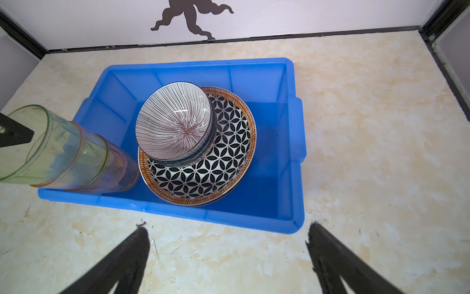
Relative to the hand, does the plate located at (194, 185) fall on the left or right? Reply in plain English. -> To bring the tool in line with the plate located at (194, 185), nudge it left.
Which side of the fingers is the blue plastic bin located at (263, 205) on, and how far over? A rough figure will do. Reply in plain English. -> With respect to the gripper tips, the lateral displacement of the blue plastic bin is 6 cm to the right.
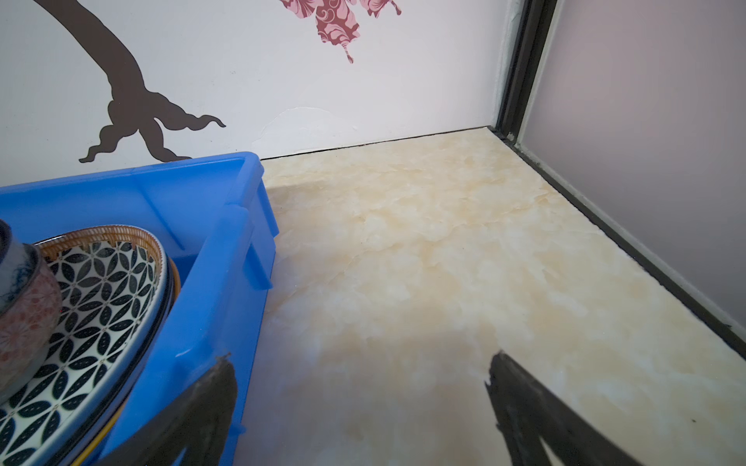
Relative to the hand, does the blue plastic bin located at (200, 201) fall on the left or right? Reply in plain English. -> To bring the tool in line with the blue plastic bin, nudge it left.
